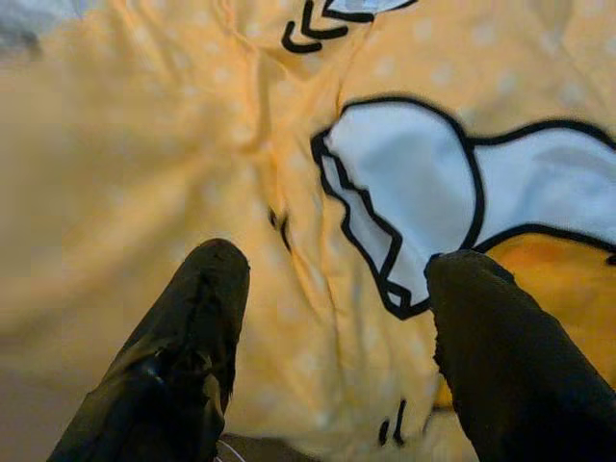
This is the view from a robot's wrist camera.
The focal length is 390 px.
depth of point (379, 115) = 7.8 inches
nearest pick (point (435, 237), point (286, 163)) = Point (435, 237)
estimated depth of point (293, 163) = 8.8 inches
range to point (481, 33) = 8.1 inches
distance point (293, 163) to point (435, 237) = 3.5 inches
